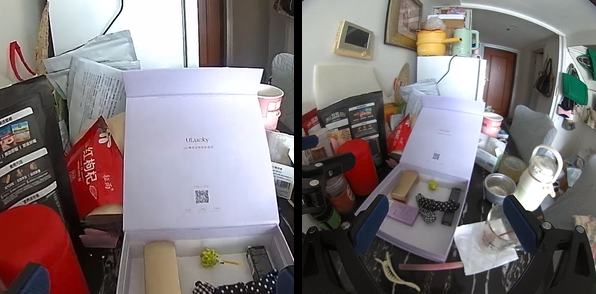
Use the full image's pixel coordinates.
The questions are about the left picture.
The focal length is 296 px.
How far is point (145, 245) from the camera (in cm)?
40.5
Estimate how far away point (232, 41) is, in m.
3.42
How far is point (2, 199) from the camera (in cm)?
32.6
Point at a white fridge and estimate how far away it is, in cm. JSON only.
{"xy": [152, 20], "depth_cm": 89.1}
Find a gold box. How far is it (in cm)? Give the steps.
Position in the image: (162, 278)
Edges: (144, 278), (179, 277)
Size in the image = sqrt((179 - 144)^2 + (278 - 277)^2) = 35 px
Actual size: about 4.4 cm
Distance from the camera = focal length * actual size / size in the image = 296 * 4.4 / 35 = 37.2 cm
